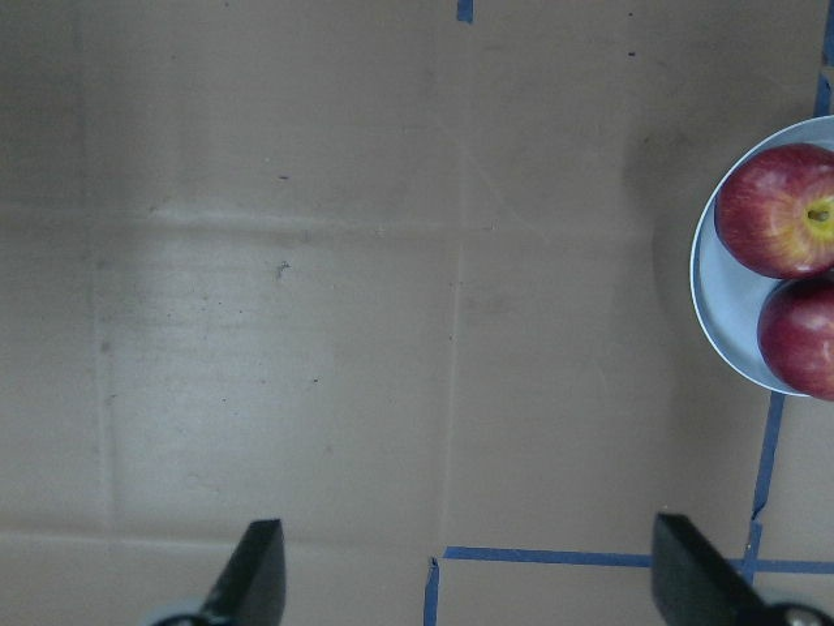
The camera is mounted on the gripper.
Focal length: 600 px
Sideways adjustment for the apple at (774, 202)? Roughly is fine.
=> 19 cm right
how far do the fingers have to go forward to get to the apple at (774, 202)
Roughly is fine.
=> 19 cm
Which way, up or down in the wrist camera picture, should the jaws move so they point straight at the apple at (774, 202)?
=> up
